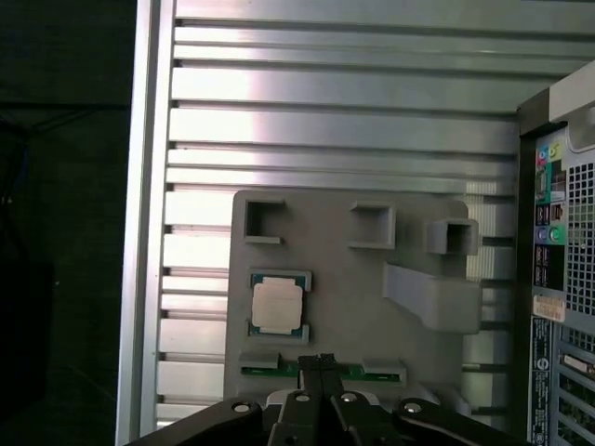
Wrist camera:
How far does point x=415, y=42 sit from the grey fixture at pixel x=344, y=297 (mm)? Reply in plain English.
About 254 millimetres.
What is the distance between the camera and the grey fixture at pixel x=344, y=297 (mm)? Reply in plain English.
339 millimetres.
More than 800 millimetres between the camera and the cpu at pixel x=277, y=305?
No.
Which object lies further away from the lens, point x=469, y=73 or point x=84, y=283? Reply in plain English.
It's point x=84, y=283.
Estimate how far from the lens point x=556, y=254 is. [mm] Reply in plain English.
Somewhere near 299 millimetres.
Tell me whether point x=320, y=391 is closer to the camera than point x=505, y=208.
Yes.
